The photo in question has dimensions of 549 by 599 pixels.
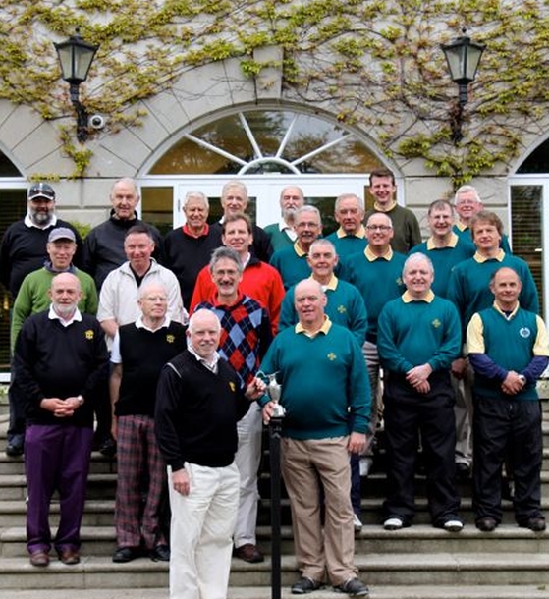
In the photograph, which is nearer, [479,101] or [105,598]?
[105,598]

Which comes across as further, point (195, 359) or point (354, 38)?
point (354, 38)

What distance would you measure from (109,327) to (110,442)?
3.10ft

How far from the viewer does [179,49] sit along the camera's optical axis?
1028 cm

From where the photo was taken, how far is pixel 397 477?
245 inches

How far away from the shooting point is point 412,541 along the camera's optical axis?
612 cm

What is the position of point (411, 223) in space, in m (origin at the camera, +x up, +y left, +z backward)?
(0.63, -1.15, -7.40)

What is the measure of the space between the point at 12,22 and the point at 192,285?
5.16 m

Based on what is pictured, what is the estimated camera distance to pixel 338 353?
5643 millimetres

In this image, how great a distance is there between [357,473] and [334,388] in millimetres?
759

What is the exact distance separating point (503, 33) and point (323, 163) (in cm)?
251

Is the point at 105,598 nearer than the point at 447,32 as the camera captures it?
Yes

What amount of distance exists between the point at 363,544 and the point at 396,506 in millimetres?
365

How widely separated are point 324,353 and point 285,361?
0.26 metres

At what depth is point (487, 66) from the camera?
10184mm

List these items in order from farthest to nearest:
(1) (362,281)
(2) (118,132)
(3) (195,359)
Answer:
1. (2) (118,132)
2. (1) (362,281)
3. (3) (195,359)

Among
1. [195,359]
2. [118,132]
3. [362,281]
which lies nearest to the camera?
[195,359]

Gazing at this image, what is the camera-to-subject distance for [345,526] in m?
5.55

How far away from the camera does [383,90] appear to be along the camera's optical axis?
10195 millimetres

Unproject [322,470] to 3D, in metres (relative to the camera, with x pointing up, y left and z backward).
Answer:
(-1.09, -0.30, -5.62)

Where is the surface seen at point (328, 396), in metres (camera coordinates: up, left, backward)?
(-0.61, -0.34, -5.60)

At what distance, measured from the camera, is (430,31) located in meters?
10.2

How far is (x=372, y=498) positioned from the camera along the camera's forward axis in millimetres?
6692
